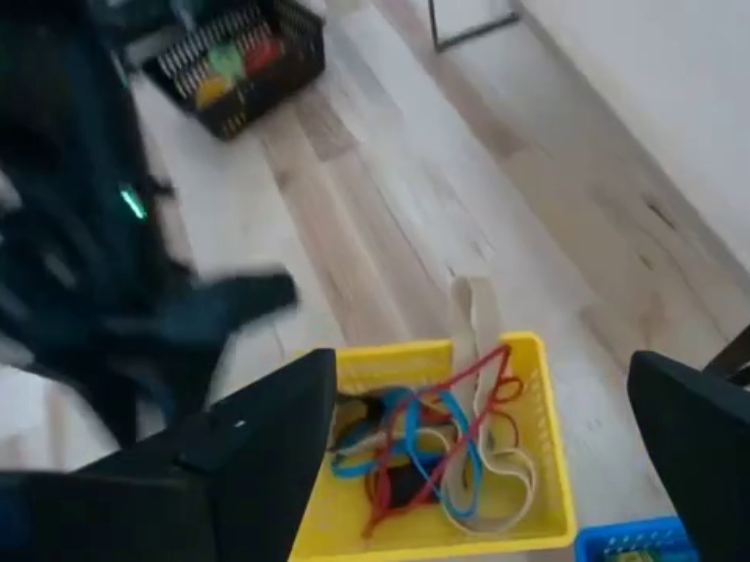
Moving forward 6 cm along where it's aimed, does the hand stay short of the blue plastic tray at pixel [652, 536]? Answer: yes
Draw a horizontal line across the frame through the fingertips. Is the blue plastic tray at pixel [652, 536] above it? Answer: no
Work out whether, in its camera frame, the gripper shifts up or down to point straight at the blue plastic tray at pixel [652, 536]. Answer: down
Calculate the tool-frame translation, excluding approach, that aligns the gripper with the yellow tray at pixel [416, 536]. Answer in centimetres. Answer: left by 2.2 cm, down by 18.7 cm
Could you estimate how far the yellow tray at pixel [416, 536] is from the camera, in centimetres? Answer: 29.6 cm
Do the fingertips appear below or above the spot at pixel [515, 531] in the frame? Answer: above
